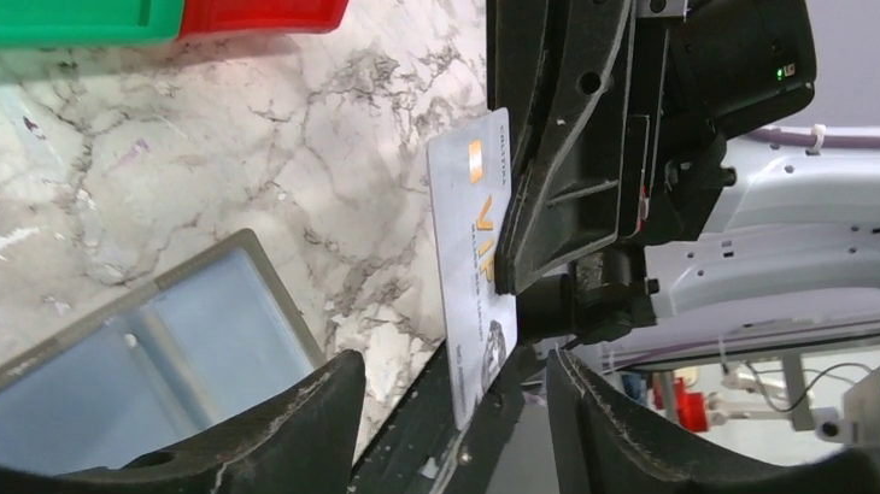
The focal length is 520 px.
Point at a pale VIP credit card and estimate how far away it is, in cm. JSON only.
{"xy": [468, 151], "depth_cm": 13.7}
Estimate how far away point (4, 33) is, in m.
0.15
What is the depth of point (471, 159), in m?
0.14
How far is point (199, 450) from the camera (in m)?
0.08
